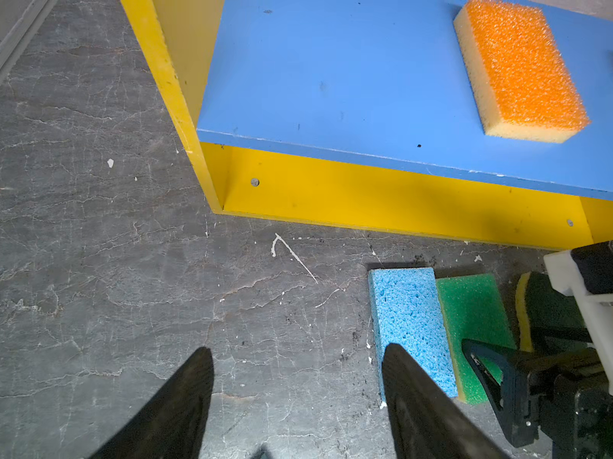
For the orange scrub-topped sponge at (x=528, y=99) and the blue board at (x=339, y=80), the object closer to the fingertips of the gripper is the blue board.
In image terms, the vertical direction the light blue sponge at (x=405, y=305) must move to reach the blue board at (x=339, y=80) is up.
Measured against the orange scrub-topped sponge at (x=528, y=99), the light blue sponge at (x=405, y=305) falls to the left in the image.
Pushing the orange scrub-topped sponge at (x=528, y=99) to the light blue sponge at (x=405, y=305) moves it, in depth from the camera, farther
